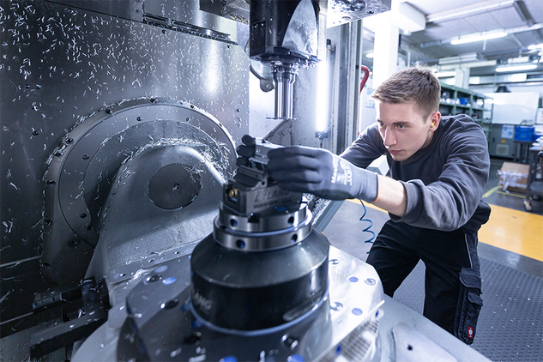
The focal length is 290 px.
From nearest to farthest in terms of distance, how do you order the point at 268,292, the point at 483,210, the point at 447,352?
the point at 268,292, the point at 447,352, the point at 483,210

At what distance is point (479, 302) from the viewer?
1.11 metres

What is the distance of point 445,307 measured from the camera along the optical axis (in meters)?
1.25

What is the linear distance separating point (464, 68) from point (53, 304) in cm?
1098

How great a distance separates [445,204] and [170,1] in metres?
0.97

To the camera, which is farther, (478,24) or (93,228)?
(478,24)

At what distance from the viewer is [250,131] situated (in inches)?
52.4

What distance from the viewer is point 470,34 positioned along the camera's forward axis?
21.4 ft

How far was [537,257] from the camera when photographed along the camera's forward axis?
245 centimetres

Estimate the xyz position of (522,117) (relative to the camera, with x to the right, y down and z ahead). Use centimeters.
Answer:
(655, -164, 765)

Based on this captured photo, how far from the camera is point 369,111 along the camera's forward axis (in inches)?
216

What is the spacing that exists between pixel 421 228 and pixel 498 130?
9.21 metres

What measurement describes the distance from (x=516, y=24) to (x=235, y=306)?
26.5 ft

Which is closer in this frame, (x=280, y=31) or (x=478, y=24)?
(x=280, y=31)

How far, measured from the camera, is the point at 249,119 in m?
1.23

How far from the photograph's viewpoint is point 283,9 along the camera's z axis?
62cm

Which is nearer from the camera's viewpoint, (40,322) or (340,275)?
(340,275)

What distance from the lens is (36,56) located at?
0.70 meters

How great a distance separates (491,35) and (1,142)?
26.8 ft

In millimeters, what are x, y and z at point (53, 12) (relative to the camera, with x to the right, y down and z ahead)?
(-529, -409, 713)

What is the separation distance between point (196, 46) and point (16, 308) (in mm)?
909

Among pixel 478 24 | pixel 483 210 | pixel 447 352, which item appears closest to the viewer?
pixel 447 352

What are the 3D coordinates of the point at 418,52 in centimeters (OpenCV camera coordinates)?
(414, -362, 829)
